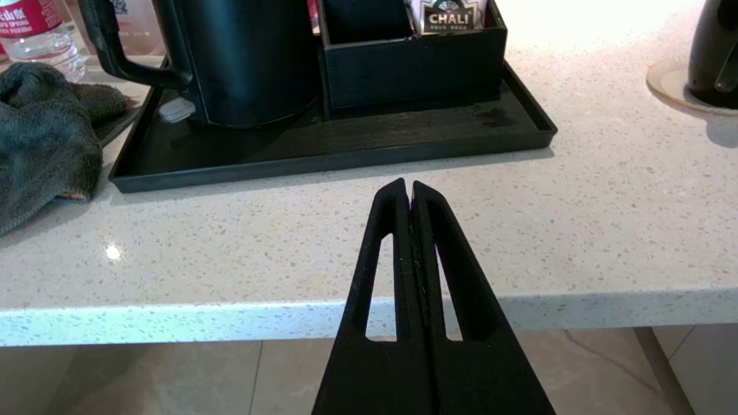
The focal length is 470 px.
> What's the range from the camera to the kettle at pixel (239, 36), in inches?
14.5 inches
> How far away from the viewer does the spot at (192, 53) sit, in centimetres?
37.7 centimetres
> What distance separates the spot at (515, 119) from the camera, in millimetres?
413 millimetres
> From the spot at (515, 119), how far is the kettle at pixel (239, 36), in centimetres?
24.2 centimetres
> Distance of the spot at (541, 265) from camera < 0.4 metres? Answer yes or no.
yes
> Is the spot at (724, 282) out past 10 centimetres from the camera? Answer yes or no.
yes
